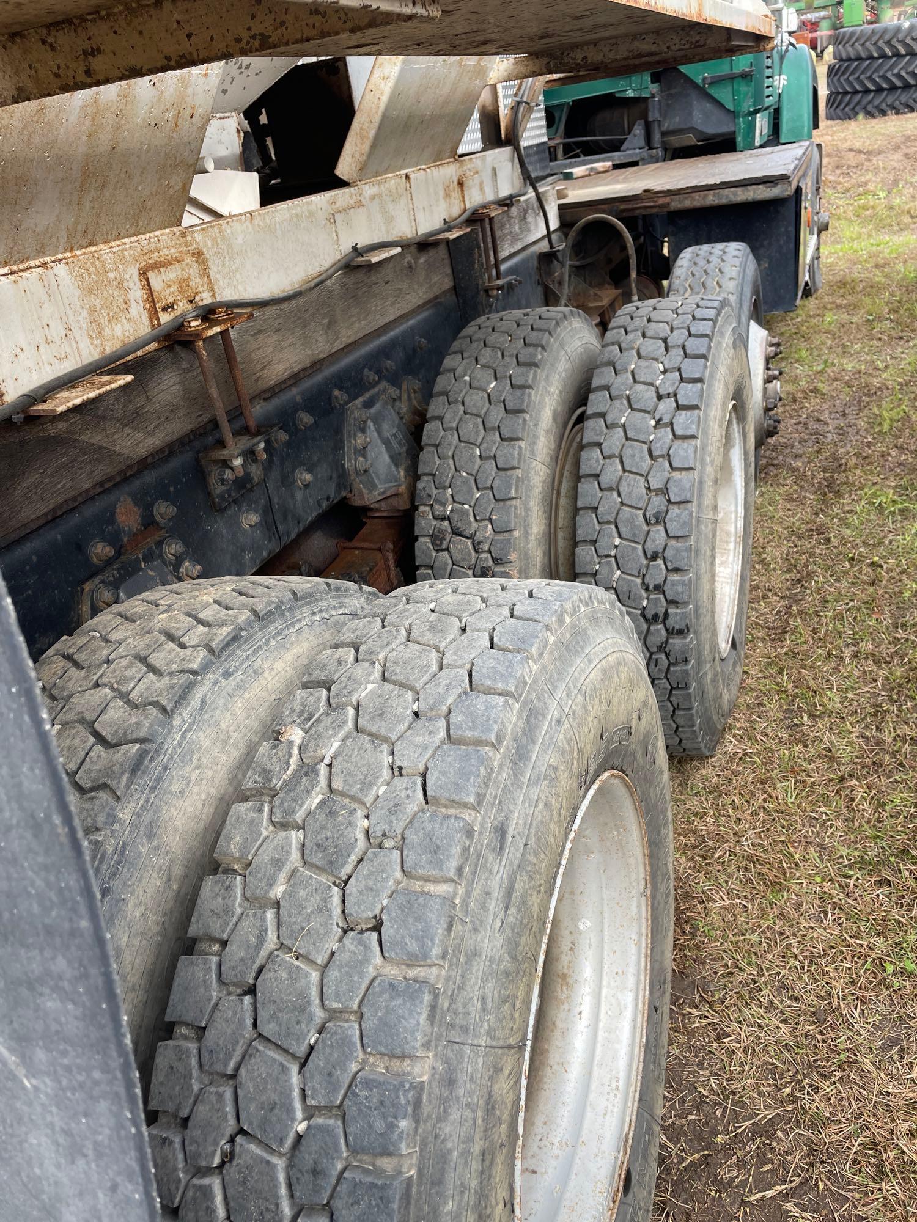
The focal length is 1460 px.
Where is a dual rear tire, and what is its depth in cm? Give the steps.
Pixel: (618, 474)
Edge pixels: (560, 309), (714, 745)
Size in pixels = √((714 − 560)² + (745 − 309)²) = 462 px
Actual size ≈ 90.8 cm
Distance from the camera = focal length × actual size / size in pixels = 1460 × 90.8 / 462 = 286.9 cm
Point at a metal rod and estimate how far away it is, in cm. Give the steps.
Pixel: (213, 393)
Edge pixels: (195, 340), (231, 448)
Size in pixels = √((231 − 195)² + (448 − 340)²) = 114 px
Actual size ≈ 17.6 cm
Distance from the camera = focal length × actual size / size in pixels = 1460 × 17.6 / 114 = 225.4 cm
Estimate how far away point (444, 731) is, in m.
1.792
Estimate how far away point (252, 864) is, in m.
1.770
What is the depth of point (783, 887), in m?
2.710
